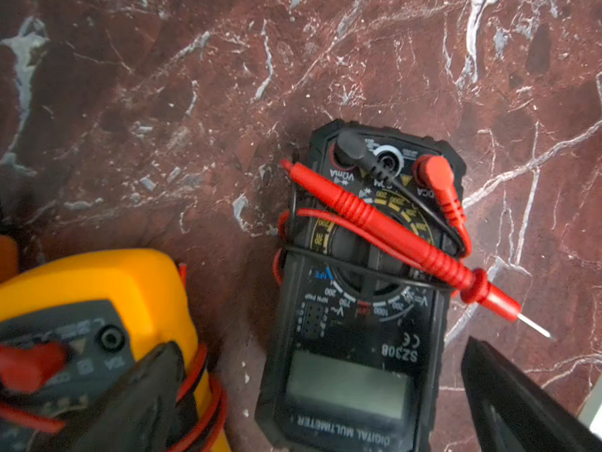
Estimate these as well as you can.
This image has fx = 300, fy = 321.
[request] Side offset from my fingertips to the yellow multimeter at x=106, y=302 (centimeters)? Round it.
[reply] left 7 centimeters
